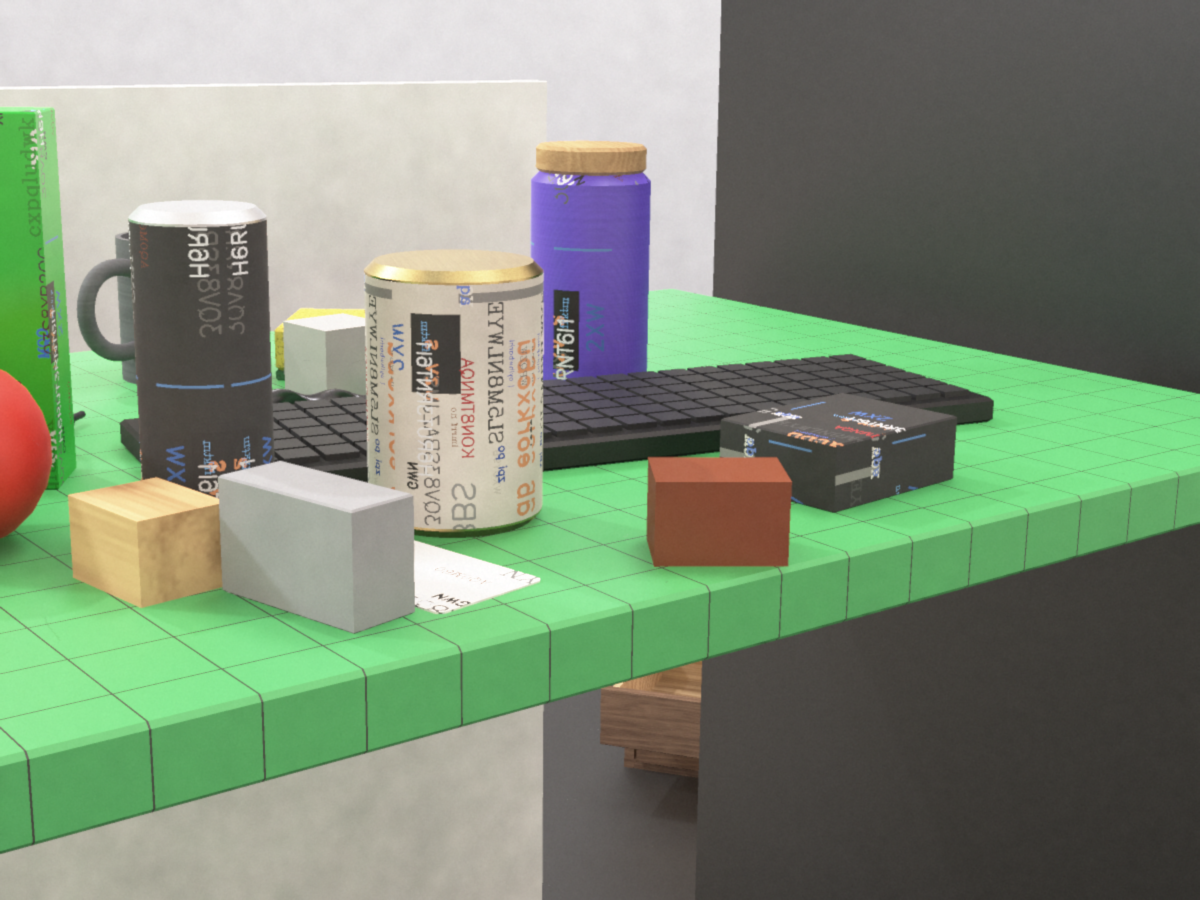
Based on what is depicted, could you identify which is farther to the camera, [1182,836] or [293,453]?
[1182,836]

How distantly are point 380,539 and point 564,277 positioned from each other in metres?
0.39

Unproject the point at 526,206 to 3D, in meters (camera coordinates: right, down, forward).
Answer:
(-0.064, -0.211, 1.506)

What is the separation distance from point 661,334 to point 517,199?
365 mm

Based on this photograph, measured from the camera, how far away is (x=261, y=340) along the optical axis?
688 mm

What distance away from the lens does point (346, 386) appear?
962mm

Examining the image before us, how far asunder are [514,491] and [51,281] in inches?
9.06

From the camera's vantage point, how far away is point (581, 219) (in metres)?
0.96

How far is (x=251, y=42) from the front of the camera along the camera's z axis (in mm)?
3845

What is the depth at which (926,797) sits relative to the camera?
1.31m

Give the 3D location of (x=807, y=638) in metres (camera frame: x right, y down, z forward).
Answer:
(0.166, 0.150, 1.389)

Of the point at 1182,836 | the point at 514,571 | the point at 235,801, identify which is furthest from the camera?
the point at 235,801

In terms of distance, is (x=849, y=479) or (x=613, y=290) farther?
(x=613, y=290)

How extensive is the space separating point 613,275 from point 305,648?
0.43 meters

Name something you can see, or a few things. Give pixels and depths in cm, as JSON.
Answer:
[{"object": "block", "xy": [718, 512], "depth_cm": 67.6}, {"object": "can", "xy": [456, 387], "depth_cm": 69.5}]

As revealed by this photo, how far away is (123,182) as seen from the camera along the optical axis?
1.28 m

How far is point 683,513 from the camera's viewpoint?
2.217ft

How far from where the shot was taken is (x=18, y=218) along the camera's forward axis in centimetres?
74.7
